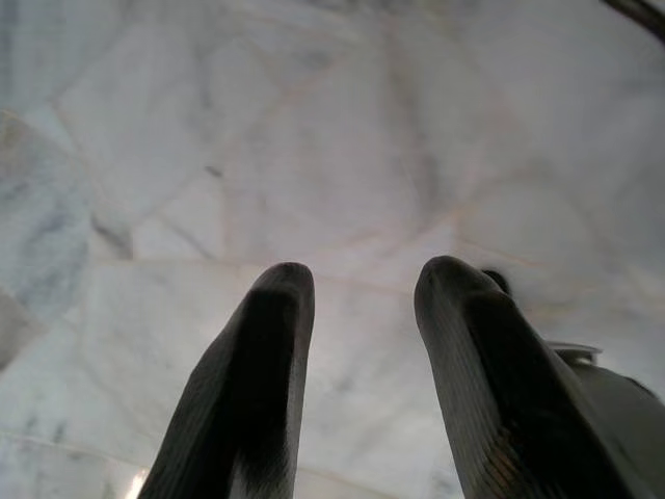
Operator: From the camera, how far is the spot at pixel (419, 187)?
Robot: Approx. 26.4 in
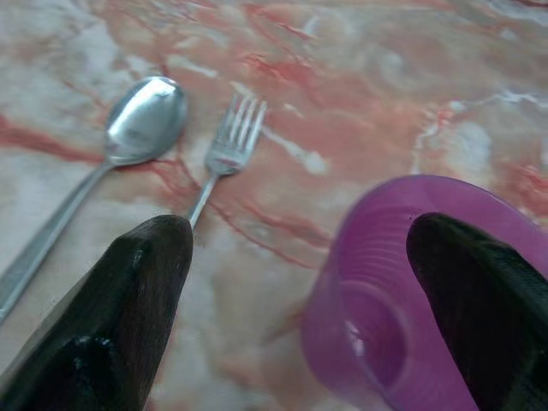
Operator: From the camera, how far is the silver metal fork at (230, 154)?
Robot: Approx. 8.1 in
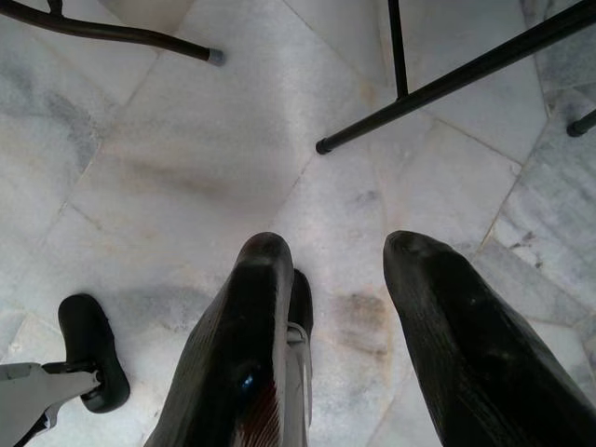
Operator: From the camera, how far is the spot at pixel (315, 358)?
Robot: Approx. 24.8 in
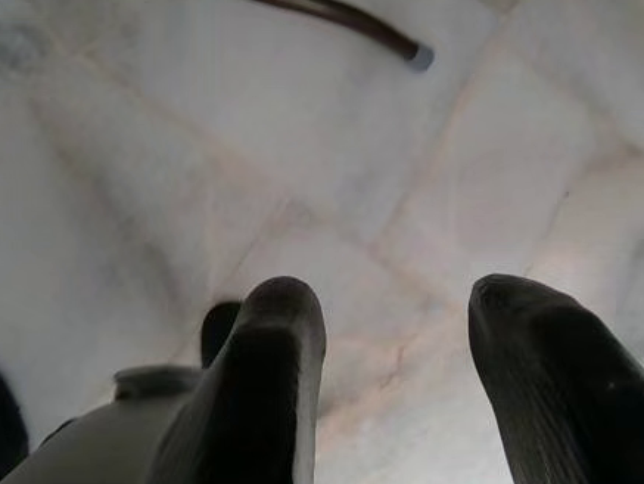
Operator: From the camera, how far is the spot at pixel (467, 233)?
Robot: Approx. 25.2 in
